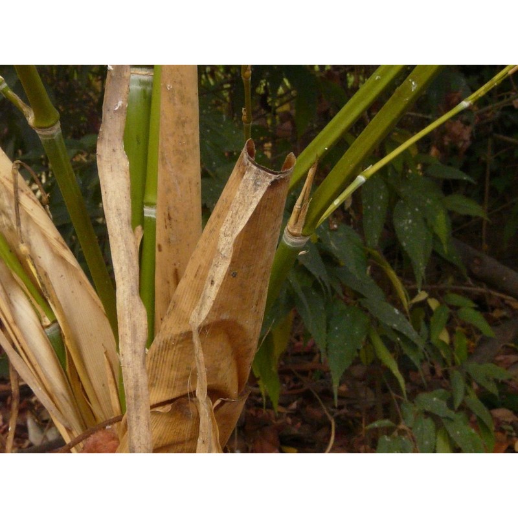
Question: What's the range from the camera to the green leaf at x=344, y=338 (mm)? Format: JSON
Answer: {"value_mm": 1185}

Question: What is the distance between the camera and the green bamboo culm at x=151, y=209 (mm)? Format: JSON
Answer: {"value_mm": 743}

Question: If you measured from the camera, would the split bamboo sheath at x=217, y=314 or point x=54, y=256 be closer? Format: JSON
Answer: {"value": "split bamboo sheath at x=217, y=314"}

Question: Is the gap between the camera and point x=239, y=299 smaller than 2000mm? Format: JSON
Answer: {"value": true}

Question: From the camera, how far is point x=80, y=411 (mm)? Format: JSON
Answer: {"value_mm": 789}

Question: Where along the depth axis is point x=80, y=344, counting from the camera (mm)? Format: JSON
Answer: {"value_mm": 779}

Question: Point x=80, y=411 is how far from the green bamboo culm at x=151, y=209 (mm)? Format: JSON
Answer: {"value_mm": 203}

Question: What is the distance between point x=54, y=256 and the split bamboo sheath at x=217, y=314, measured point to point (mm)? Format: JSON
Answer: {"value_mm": 195}

